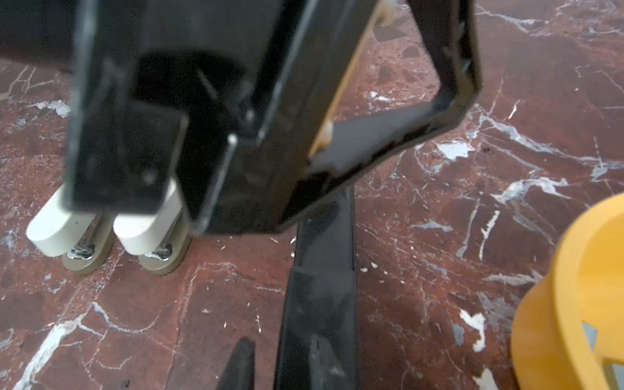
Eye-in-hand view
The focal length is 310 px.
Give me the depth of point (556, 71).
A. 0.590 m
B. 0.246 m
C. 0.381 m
B
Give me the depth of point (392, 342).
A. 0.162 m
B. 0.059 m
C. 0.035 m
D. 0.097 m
A
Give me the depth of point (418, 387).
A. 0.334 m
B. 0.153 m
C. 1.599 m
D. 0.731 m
B
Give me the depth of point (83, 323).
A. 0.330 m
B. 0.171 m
B
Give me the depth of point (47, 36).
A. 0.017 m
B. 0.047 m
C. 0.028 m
B
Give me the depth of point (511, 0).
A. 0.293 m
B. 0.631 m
A
